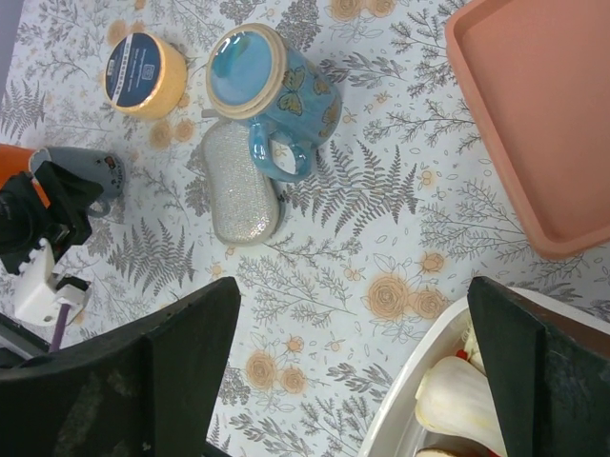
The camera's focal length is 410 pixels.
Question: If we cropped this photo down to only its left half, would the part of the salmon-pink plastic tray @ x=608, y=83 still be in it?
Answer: no

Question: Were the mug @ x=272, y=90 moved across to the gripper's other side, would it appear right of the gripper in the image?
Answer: yes

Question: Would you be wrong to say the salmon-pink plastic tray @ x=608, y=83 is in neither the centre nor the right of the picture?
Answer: yes

